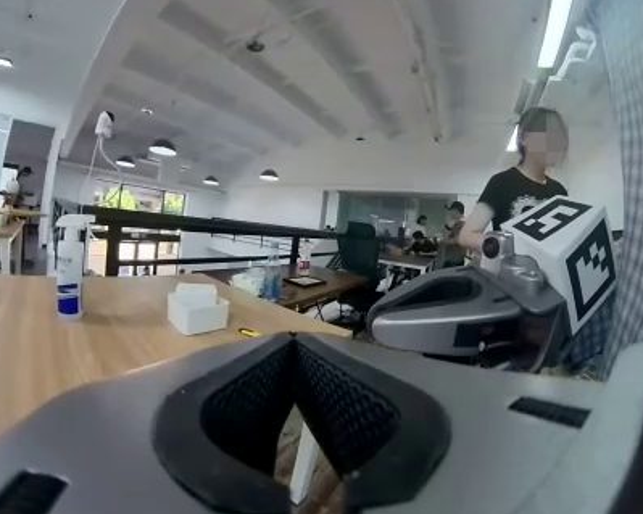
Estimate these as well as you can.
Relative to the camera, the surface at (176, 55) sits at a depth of 262 centimetres.
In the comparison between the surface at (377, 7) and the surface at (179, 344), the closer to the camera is the surface at (179, 344).
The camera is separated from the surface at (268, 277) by 94 centimetres.
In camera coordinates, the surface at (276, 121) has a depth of 496 centimetres.
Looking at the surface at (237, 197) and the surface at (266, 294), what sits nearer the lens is the surface at (266, 294).
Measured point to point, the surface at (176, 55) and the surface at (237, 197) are 367 centimetres apart.
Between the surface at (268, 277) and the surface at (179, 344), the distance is 48 centimetres.
